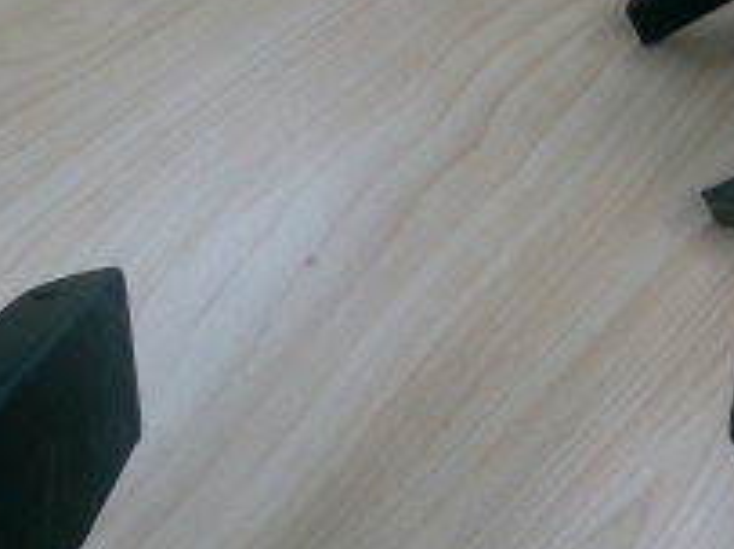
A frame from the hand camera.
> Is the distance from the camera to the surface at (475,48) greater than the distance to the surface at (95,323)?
yes
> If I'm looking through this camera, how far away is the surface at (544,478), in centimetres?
about 20.4 centimeters
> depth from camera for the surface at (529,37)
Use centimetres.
about 29.0 centimeters
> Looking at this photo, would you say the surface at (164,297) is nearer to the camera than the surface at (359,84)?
yes
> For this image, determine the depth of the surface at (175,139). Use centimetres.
about 24.6 centimeters
